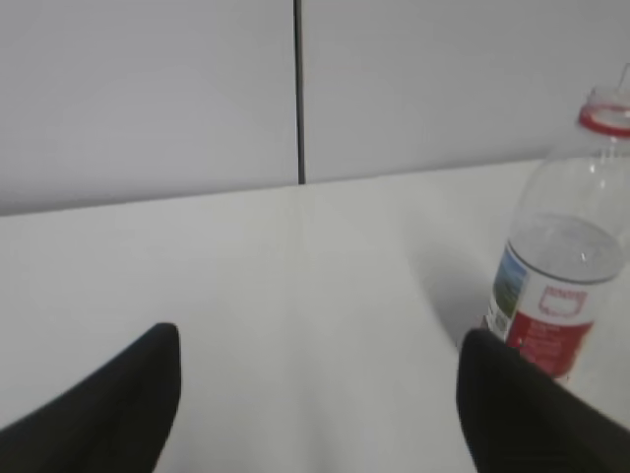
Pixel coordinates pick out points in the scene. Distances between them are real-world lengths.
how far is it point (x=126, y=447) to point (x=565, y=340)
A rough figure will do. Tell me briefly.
I get 27 centimetres.

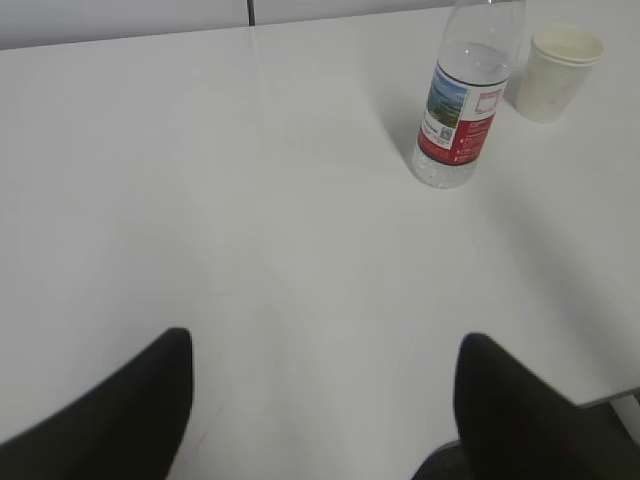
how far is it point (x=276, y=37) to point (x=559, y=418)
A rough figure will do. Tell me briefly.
I get 66 centimetres.

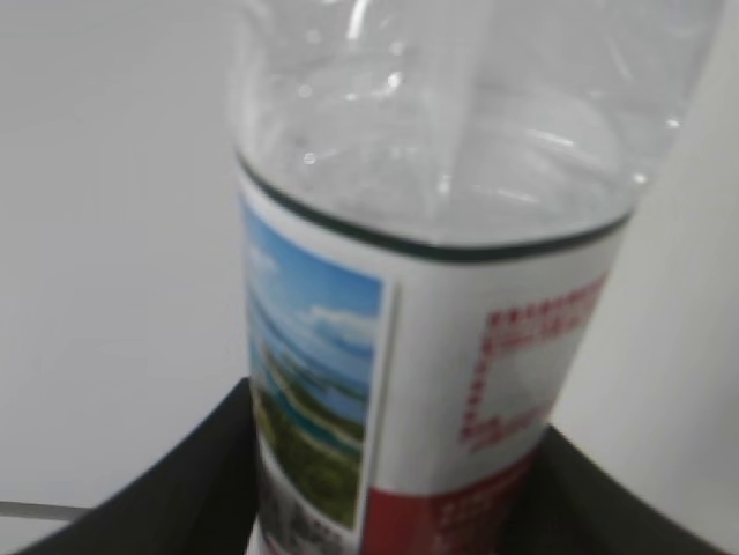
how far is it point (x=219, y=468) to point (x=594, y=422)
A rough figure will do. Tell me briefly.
I get 25 centimetres.

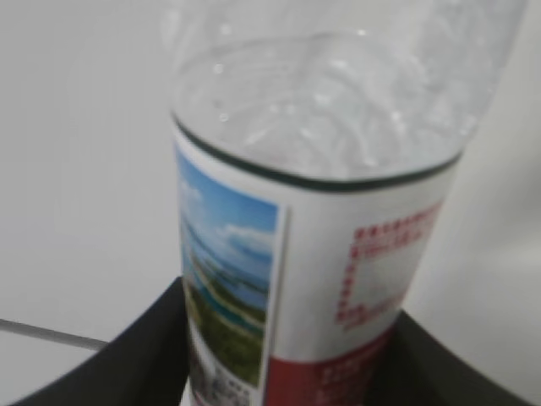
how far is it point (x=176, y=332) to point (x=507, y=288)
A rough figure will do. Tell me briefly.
I get 14 centimetres.

